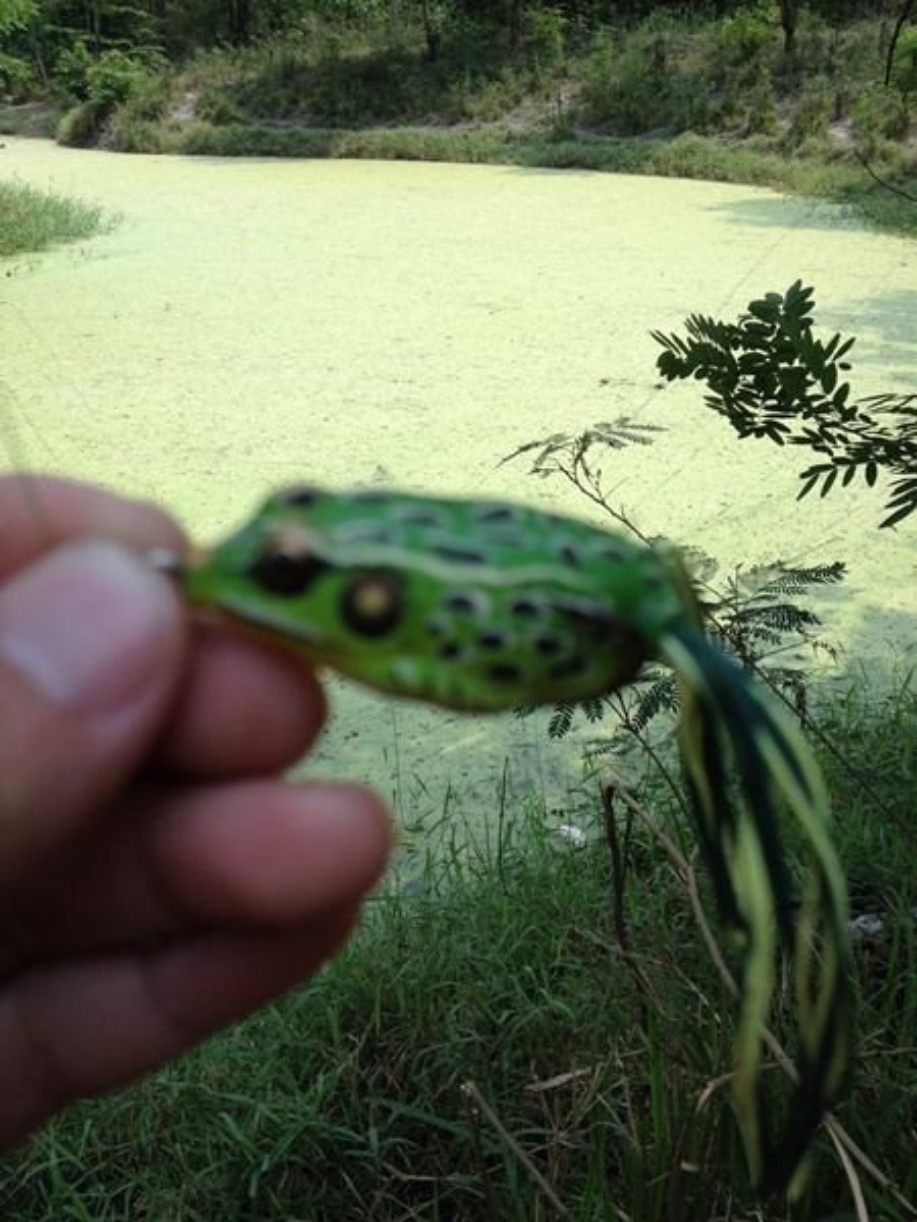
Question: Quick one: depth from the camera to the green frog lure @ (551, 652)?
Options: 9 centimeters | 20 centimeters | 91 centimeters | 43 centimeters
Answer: 20 centimeters

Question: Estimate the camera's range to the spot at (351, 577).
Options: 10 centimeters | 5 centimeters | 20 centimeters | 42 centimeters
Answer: 20 centimeters

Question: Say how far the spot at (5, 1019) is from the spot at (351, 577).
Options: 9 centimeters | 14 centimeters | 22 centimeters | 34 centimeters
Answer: 9 centimeters

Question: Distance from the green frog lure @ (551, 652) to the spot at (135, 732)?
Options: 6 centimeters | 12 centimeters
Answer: 6 centimeters

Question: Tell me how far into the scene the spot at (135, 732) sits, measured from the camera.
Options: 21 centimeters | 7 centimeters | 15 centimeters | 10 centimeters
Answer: 21 centimeters

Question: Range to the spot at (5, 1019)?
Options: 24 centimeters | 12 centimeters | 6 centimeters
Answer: 24 centimeters

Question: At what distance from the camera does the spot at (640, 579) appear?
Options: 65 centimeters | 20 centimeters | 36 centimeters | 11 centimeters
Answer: 20 centimeters

